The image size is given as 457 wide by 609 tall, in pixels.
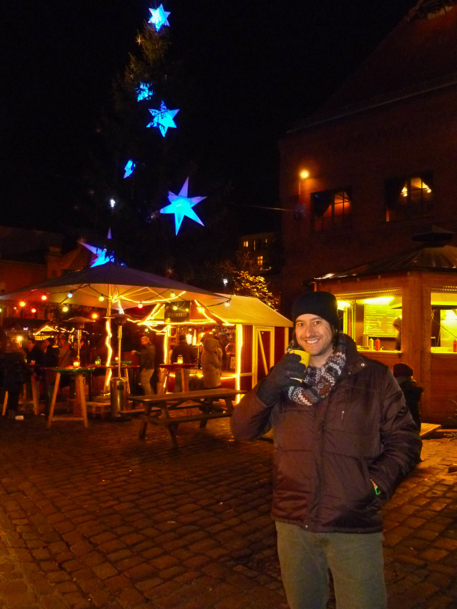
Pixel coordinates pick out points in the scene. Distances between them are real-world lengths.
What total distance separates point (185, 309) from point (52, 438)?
13.5 feet

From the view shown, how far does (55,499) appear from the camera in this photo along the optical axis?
5.57 meters

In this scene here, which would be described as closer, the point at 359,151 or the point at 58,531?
the point at 58,531

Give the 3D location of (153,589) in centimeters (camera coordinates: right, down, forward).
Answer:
(-54, 205, 364)

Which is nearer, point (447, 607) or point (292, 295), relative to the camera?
point (447, 607)

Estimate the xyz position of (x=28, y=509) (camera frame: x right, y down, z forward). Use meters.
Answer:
(-2.09, 2.14, 5.27)

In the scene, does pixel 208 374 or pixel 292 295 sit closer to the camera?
pixel 208 374

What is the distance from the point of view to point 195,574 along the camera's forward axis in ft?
12.6

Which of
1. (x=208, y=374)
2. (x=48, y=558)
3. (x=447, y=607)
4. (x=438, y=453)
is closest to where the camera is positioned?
(x=447, y=607)

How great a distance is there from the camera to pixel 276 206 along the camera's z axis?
1154 inches

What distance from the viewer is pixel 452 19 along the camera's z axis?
18125mm

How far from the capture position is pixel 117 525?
15.9 ft

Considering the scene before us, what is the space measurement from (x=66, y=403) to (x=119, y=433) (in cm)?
435

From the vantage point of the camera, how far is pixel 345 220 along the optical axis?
60.3 feet

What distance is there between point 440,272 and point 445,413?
2.75m

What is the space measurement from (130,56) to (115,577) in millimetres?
20581

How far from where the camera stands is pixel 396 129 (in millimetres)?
17156

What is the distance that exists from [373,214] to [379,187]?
0.95 metres

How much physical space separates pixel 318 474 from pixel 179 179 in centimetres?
1880

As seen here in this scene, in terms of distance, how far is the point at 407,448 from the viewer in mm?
2275

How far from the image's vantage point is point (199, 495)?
5.76 meters

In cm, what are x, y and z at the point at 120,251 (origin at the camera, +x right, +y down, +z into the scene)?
(-421, -205, 1969)

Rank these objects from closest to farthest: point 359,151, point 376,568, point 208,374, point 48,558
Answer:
point 376,568 → point 48,558 → point 208,374 → point 359,151
